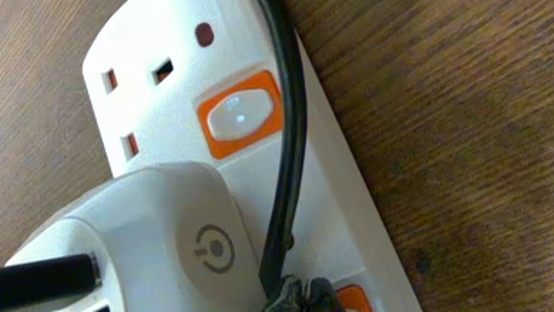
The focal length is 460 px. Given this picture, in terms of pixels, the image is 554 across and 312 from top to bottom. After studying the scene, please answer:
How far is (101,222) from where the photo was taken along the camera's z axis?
92 mm

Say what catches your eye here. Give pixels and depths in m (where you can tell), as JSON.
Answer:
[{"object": "strip", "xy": [165, 34], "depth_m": 0.129}, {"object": "black cable", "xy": [291, 69]}, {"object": "white adapter", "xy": [143, 262], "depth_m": 0.087}]

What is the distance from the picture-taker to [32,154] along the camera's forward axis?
0.776ft

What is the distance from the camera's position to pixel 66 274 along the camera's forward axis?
0.086m

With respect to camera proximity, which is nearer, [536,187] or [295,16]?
[536,187]

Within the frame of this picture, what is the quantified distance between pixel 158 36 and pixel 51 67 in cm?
11.8

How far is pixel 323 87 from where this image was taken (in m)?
0.131

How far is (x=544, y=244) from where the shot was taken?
0.325ft

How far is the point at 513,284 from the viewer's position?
103 millimetres

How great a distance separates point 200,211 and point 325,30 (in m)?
0.066

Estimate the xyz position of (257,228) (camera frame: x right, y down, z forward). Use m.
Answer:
(-0.004, 0.017, 0.110)

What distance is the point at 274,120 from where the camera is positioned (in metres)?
0.112

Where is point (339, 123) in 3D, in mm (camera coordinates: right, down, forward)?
(18, -9, 128)

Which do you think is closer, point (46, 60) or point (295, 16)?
point (295, 16)

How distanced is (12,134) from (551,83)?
0.823 ft

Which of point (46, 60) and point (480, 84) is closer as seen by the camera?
point (480, 84)

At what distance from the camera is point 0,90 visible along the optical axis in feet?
0.845
